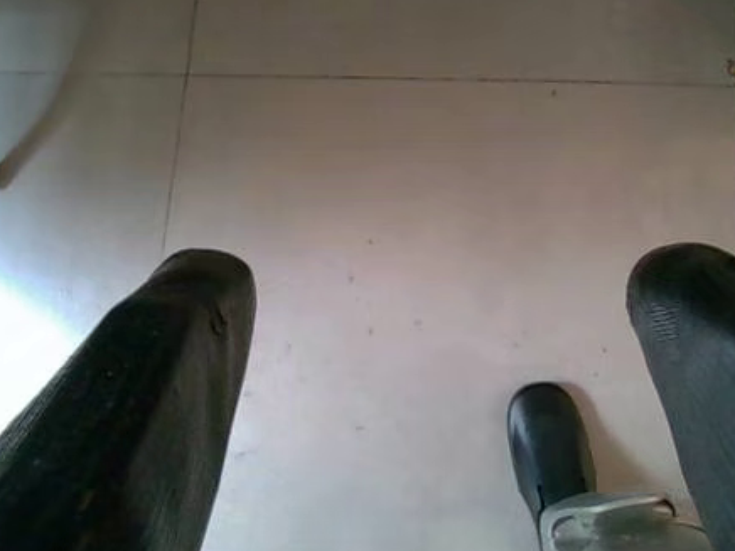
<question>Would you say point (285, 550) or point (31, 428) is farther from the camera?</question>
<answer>Point (285, 550) is further.</answer>
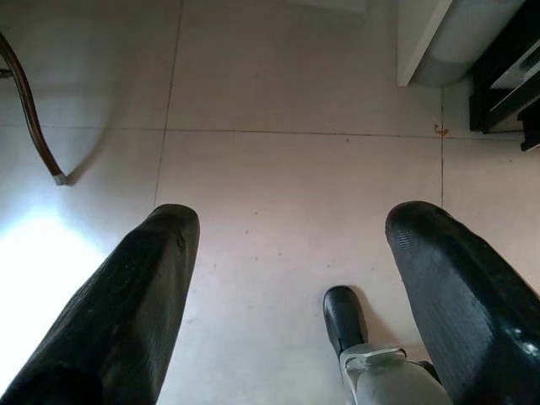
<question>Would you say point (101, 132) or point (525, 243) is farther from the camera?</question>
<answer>Point (101, 132) is further.</answer>
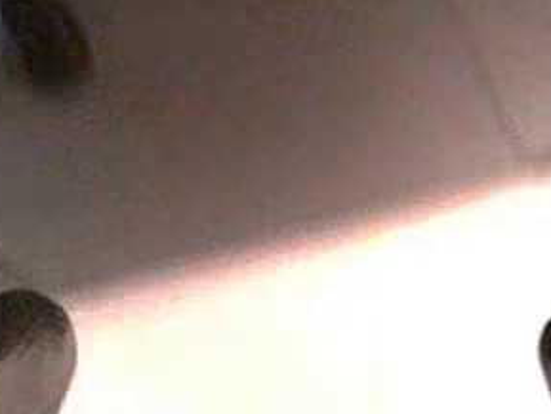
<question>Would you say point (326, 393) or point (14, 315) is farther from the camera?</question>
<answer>Point (326, 393) is further.</answer>
